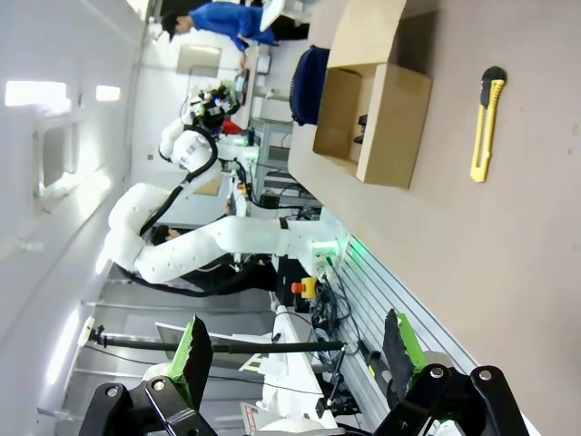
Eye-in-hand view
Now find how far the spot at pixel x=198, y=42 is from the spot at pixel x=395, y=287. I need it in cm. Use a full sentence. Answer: The spot at pixel x=395, y=287 and the spot at pixel x=198, y=42 sit about 604.5 cm from each other.
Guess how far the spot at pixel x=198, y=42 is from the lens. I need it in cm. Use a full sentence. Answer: The spot at pixel x=198, y=42 is at a depth of 527.5 cm.
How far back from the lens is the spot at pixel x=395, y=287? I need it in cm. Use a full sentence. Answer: The range from the camera to the spot at pixel x=395, y=287 is 75.9 cm.
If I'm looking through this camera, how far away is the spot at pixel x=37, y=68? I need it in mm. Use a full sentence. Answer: The spot at pixel x=37, y=68 appears at a camera distance of 1863 mm.
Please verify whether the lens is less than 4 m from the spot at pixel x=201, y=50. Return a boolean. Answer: false
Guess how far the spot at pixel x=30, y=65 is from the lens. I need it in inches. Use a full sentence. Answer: From where the picture was taken, the spot at pixel x=30, y=65 is about 68.5 in away.
